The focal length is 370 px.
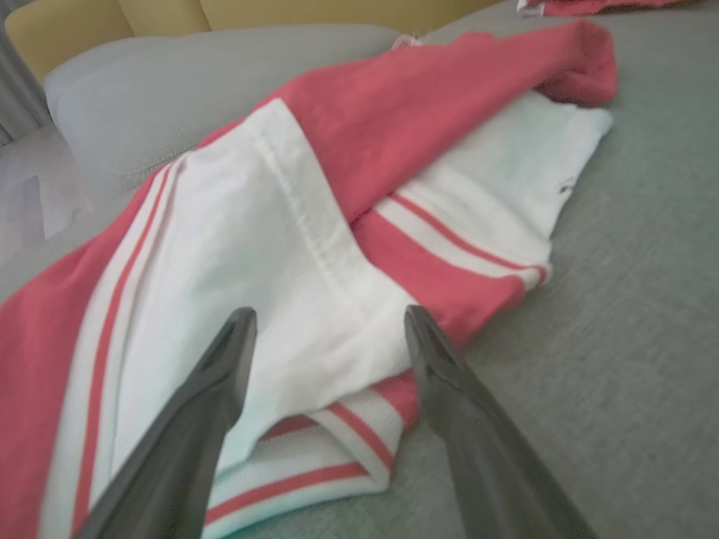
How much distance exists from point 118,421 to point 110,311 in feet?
0.123

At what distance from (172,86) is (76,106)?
0.415 metres

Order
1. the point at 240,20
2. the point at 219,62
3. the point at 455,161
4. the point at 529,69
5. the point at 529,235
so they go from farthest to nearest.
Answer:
the point at 240,20
the point at 219,62
the point at 529,69
the point at 455,161
the point at 529,235

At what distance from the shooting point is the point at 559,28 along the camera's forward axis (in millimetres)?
213

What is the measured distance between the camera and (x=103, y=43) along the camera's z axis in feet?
6.584

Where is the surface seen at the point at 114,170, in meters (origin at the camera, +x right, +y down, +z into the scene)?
(-0.319, -0.130, 0.465)

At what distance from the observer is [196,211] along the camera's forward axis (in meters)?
0.131

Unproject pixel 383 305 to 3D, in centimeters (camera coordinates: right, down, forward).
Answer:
(0.8, 1.2, 12.2)

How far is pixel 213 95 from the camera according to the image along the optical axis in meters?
0.519

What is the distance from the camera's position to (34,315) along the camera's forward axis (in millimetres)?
112

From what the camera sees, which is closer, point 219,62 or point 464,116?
point 464,116

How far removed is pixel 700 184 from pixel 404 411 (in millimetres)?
153

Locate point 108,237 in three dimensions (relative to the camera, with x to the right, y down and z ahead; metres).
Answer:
(-0.098, -0.013, 0.138)

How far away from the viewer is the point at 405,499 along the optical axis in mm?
92

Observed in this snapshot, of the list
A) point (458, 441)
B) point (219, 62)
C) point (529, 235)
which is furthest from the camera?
point (219, 62)

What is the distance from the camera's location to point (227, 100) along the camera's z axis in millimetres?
506

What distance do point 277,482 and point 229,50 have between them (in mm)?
801

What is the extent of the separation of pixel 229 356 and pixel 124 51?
1748 millimetres

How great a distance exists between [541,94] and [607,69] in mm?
52

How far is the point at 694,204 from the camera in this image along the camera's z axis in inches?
5.85

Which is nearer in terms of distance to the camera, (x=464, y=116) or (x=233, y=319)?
(x=233, y=319)

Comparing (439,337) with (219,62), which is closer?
(439,337)

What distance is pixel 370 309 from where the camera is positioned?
12.1 cm
